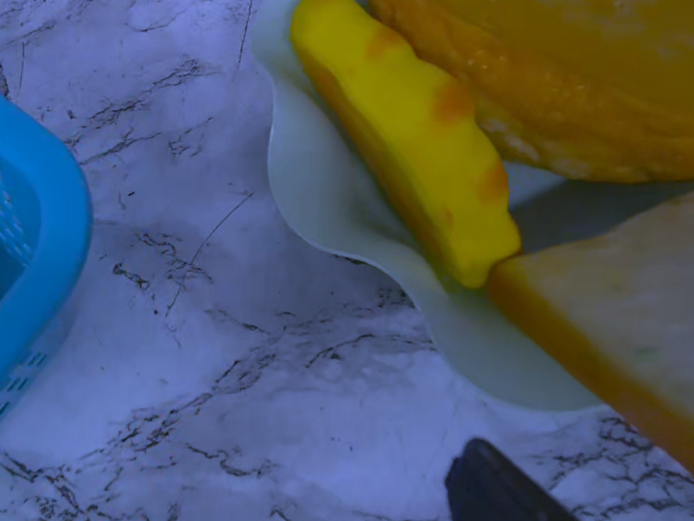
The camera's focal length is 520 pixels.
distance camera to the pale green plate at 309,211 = 19.5 cm
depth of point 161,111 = 26.0 cm
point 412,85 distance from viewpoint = 19.2 cm
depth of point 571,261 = 20.7 cm
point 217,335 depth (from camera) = 22.7 cm
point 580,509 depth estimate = 23.0 cm
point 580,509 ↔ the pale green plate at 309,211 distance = 13.8 cm
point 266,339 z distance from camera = 22.9 cm
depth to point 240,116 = 26.5 cm
